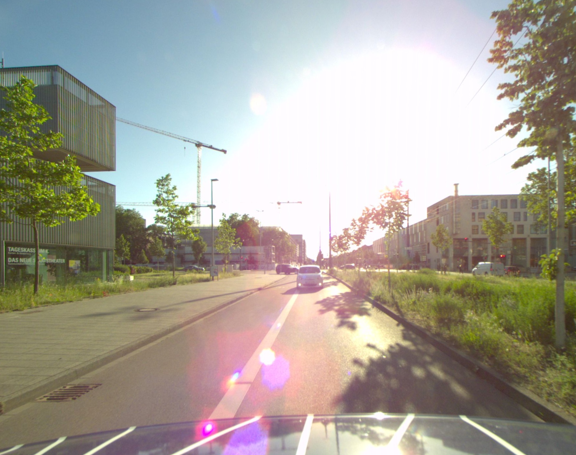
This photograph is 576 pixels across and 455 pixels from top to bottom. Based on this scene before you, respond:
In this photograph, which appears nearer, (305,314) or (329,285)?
(305,314)

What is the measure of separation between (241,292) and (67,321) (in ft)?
29.0

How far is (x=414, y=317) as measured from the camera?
7.75m

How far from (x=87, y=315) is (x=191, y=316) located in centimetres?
308

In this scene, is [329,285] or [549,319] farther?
[329,285]

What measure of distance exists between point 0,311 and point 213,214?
1758 cm

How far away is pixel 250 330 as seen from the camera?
7.57 m

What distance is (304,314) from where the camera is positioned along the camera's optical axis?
9615 millimetres

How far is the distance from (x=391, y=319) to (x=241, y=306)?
640 cm

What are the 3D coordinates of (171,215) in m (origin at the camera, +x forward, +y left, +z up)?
(21.99, 8.06, 0.69)

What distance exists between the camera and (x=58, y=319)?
28.5ft

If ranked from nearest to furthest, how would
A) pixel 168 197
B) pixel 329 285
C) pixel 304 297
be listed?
pixel 304 297, pixel 329 285, pixel 168 197

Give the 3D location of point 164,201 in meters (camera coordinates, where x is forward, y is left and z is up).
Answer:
(22.50, 8.70, 1.75)

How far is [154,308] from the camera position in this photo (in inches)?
425

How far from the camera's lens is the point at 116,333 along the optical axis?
7.07 meters

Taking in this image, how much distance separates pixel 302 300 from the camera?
13168 millimetres

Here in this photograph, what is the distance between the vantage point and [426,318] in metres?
7.36

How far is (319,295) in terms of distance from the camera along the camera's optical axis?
14853 mm

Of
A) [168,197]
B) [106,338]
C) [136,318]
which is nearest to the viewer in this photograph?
[106,338]

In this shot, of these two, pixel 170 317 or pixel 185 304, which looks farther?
pixel 185 304

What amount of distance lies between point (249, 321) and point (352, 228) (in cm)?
1655

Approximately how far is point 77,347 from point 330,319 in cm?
604

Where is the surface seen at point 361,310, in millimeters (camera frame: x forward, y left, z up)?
(9863, -2599, -2872)
